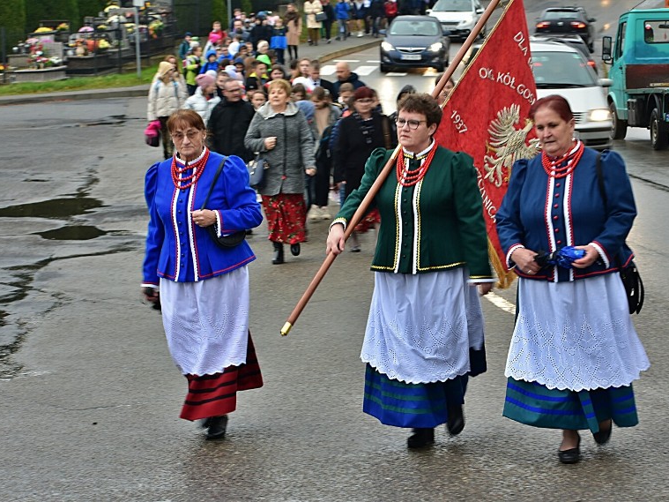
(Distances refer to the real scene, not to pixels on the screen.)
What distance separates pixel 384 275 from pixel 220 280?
3.02 ft

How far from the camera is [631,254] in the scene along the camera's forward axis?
19.0 feet

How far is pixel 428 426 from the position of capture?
5.90 meters

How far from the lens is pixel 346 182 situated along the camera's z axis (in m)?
11.9

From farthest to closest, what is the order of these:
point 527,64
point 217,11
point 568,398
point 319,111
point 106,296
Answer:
point 217,11
point 319,111
point 106,296
point 527,64
point 568,398

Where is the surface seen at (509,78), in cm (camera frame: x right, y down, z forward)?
(108, -106, 737)

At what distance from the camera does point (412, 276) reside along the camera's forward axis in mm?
5970

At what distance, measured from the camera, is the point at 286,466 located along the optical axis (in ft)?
19.5

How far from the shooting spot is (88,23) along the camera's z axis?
40.1 metres

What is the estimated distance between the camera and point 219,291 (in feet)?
20.9

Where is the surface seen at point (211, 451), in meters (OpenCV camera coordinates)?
(-0.64, 1.04, 6.25)

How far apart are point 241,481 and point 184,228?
1402 millimetres

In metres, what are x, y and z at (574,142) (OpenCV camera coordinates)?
(1.17, -0.53, 5.83)

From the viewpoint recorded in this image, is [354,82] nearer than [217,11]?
Yes

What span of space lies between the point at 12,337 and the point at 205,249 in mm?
3478

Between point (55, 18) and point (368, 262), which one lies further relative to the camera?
point (55, 18)

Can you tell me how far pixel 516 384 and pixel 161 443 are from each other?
194 centimetres

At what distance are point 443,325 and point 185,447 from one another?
1.54 m

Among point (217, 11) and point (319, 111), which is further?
point (217, 11)

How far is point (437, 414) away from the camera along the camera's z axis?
5962 mm

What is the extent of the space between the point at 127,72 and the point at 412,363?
34.0 m

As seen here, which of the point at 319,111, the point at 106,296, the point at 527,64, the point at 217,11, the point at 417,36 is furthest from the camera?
the point at 217,11

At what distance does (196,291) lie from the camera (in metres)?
6.34
